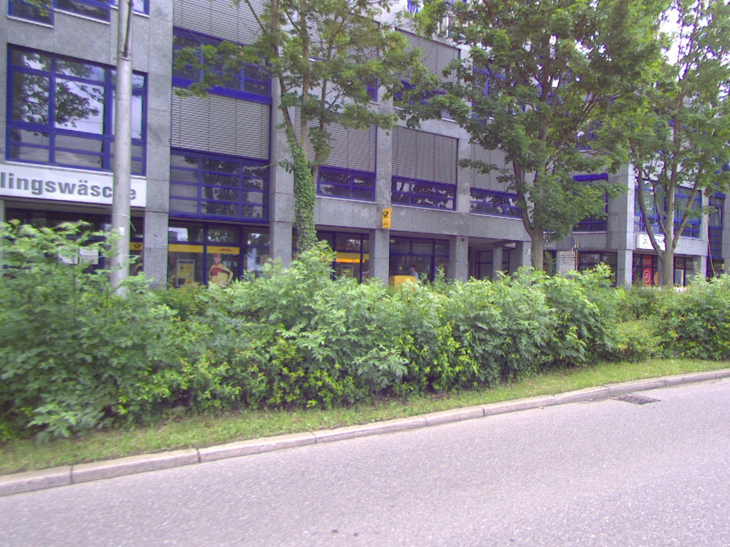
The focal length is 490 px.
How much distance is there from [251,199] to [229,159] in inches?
52.4

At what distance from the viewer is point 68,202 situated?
12.9m

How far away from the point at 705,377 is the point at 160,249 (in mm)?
13035

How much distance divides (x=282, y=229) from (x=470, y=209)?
26.8ft

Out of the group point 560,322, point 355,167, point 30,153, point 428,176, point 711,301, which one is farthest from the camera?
point 428,176

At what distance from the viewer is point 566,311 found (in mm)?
7936

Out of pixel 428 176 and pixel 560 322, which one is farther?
pixel 428 176

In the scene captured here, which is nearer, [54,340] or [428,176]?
[54,340]

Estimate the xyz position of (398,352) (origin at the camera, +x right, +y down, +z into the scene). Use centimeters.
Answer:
(42, 97, 617)

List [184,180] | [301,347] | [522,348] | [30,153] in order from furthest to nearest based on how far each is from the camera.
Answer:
[184,180] → [30,153] → [522,348] → [301,347]

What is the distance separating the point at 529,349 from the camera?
22.6 feet

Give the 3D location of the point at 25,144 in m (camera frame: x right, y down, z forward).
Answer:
(-8.50, -3.11, 12.35)

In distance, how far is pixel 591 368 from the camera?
25.3 feet

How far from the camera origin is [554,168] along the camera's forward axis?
1552 cm

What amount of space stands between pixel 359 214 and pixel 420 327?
1125 centimetres

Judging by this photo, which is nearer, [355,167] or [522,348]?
[522,348]

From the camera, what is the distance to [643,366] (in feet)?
26.4

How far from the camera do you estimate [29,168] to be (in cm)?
1212

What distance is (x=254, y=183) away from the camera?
1571cm

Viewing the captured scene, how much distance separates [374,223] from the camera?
1740 centimetres

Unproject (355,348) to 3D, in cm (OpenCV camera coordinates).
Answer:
(-12, 84, 571)

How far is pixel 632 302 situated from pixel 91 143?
17828 millimetres

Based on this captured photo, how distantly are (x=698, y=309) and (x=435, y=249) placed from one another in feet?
44.6
